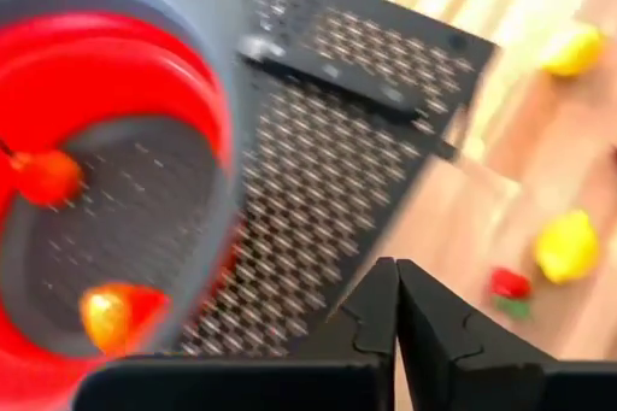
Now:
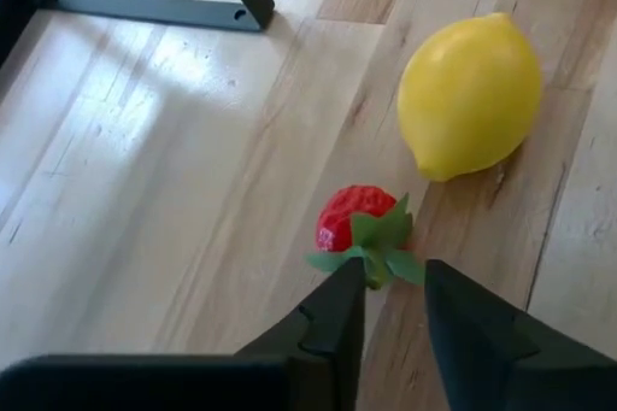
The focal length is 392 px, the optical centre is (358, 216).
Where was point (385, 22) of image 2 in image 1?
[521, 180]
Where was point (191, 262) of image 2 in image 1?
hidden
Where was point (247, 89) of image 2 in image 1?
[439, 191]
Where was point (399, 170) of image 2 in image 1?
[522, 263]
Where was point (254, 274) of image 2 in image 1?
hidden
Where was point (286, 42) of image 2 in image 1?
[464, 170]
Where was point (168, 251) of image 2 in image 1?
hidden
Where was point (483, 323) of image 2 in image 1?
on the gripper
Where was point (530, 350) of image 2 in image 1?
on the gripper
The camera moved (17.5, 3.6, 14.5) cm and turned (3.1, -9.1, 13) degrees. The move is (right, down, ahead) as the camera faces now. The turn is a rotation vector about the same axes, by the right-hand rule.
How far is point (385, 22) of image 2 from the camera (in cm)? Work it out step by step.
In image 1: (521, 180)
Lens distortion: small
Without the rotation = (521, 180) rotated by (-3.1, 9.1, -13) degrees = (587, 153)
Disparity in x = 587 − 385 = 202 px
Pixels from centre = 587 − 358 = 229 px
Depth = (focal length × move right − pixels from centre × move ahead) / disparity = (392 × 17.5 − 229 × 14.5) / 202 = (6860 − 3320.5) / 202 = 3539.5 / 202 = 17.5 cm
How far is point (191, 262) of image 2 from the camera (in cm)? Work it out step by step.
In image 1: hidden, so can't triangulate
Depth by eye ≈ 16.4 cm
